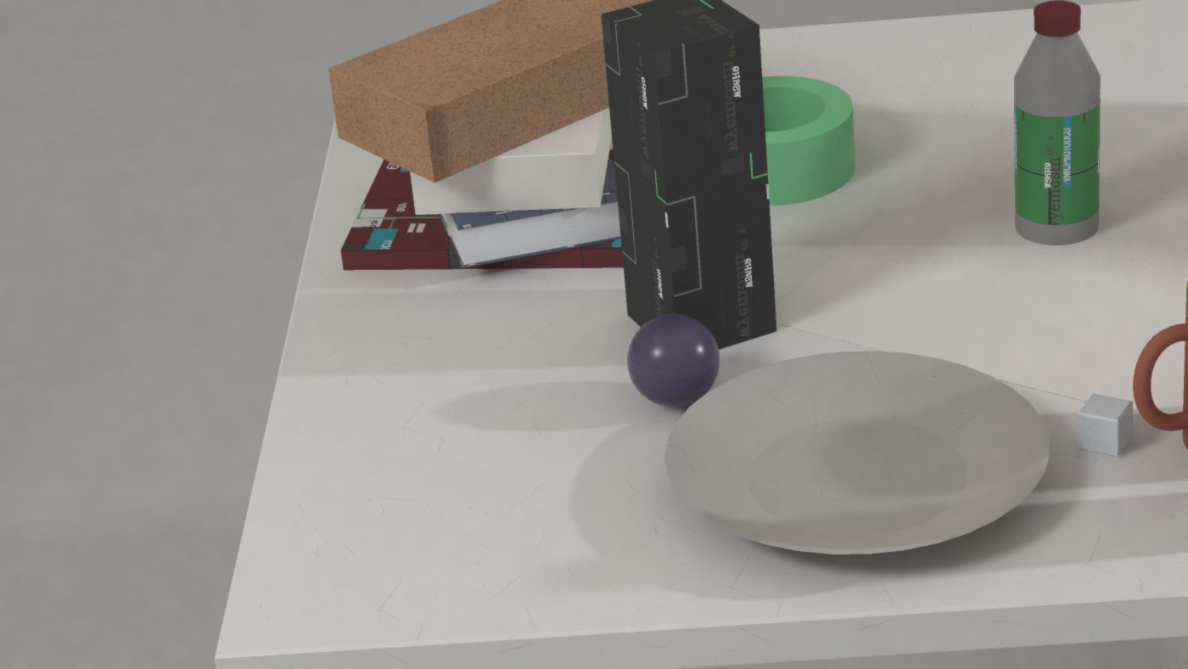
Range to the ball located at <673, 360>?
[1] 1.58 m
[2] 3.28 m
1

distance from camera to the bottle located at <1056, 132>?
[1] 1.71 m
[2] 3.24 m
1

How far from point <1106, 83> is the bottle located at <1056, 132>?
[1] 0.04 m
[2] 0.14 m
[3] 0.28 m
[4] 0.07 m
3

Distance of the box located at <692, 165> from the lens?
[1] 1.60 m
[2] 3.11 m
1

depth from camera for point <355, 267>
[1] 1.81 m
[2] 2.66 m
1

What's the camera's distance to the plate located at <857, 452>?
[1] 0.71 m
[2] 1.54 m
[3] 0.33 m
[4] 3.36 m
2

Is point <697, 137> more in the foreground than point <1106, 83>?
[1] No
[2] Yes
2

